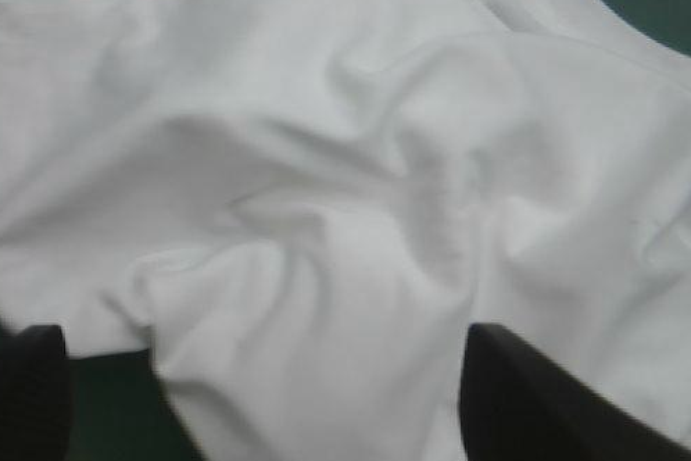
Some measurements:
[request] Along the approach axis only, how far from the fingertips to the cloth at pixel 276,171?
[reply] about 6.4 inches
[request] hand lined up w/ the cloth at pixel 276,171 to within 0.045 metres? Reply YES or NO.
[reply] YES
